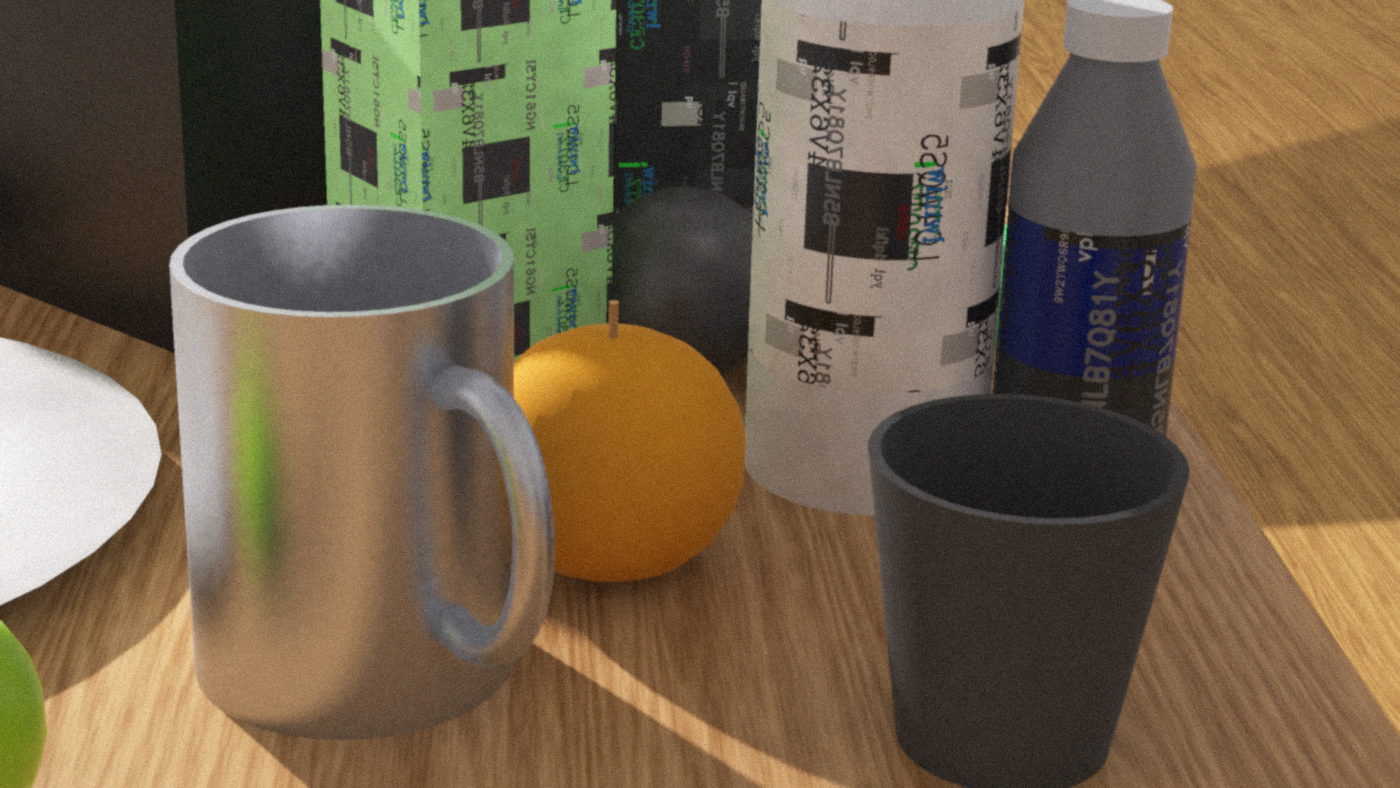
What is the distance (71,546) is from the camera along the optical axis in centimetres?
63.2

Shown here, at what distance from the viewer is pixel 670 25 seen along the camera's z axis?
0.812 metres

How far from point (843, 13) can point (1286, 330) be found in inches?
96.98

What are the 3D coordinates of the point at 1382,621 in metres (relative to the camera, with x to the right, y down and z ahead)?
(0.666, 0.222, 2.254)

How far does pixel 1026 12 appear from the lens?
464.6 cm

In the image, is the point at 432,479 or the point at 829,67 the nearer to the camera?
the point at 432,479

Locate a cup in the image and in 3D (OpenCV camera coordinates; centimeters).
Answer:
(1016,592), at (7.2, 4.5, 52.5)

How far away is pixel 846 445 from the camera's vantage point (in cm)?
68.9

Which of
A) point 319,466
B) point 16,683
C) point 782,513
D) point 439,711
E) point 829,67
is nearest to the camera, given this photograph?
point 16,683

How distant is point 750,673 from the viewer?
23.84 inches

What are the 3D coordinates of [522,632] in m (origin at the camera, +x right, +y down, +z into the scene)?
(-0.042, 0.056, 0.542)

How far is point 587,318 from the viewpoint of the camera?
0.751m

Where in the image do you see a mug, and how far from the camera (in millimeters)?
(355,469), 542 millimeters

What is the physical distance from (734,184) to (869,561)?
215mm

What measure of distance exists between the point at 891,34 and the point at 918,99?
2.0 cm

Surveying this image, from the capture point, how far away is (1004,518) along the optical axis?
1.695 feet

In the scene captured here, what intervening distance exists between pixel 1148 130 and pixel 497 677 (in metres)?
0.243

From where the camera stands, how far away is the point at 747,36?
81.9 centimetres

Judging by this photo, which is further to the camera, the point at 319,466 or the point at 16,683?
the point at 319,466
